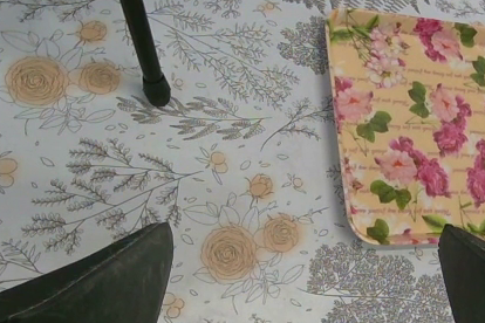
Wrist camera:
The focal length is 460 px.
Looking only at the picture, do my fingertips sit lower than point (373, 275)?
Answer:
no
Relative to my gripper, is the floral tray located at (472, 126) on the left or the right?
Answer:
right
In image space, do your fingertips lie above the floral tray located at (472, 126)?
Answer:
no
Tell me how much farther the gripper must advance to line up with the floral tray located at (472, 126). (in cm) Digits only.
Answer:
23.1
